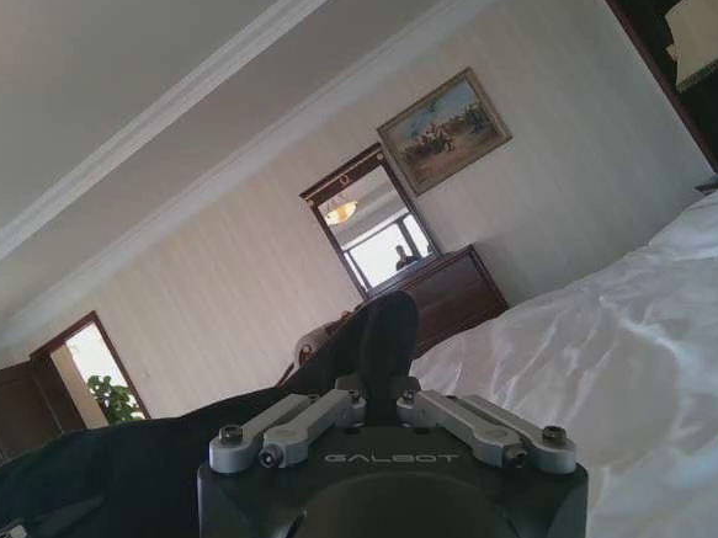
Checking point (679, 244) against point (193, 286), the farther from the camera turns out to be point (193, 286).
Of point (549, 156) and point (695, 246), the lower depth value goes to point (695, 246).
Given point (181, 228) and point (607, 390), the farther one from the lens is point (181, 228).
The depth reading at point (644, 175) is 3.26 m.
